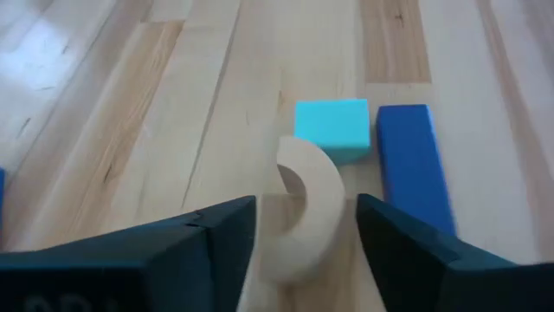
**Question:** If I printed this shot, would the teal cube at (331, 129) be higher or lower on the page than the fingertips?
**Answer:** In the shot, the teal cube at (331, 129) appears higher than the fingertips.

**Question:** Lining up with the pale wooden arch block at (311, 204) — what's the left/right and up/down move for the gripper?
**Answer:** Needs 2 millimeters to the right and 2 millimeters up to point at the pale wooden arch block at (311, 204).

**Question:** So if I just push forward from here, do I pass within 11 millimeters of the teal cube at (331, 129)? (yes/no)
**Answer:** no

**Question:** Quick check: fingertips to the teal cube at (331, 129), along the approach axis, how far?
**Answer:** 36 millimeters ahead.

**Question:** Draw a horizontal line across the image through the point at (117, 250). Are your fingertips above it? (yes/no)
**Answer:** Yes.

